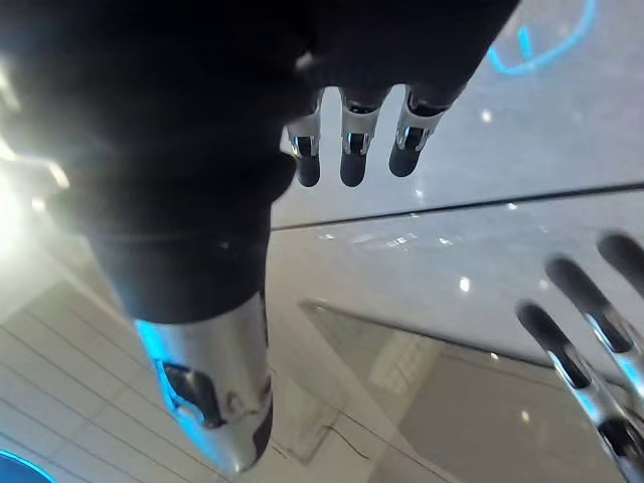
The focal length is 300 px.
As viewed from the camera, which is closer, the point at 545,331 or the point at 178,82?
the point at 178,82

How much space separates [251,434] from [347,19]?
92mm

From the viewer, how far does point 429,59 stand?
0.224 ft

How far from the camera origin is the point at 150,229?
1.99 inches

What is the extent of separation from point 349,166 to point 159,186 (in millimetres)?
154

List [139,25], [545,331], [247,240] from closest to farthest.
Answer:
[139,25] < [247,240] < [545,331]

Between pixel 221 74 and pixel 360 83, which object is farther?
pixel 360 83

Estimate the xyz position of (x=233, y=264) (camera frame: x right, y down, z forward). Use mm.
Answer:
(-15, 2, 57)

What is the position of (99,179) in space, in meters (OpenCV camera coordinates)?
(-0.034, -0.012, 0.048)

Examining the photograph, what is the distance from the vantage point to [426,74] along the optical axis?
74 millimetres

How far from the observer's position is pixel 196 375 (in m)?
0.064

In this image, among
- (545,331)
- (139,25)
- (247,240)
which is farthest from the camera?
(545,331)

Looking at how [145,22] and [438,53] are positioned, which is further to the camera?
[438,53]

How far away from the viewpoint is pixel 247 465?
83mm

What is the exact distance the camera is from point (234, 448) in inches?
2.89

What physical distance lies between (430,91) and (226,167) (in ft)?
0.223

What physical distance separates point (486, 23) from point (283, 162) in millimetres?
53

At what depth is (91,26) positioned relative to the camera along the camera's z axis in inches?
1.42

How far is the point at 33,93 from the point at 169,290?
0.113 feet

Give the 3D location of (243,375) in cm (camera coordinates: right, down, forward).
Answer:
(-1.6, 2.8, 6.8)

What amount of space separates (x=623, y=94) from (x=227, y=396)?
9.43 inches

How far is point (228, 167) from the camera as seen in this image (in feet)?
0.161

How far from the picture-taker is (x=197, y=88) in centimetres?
4.2
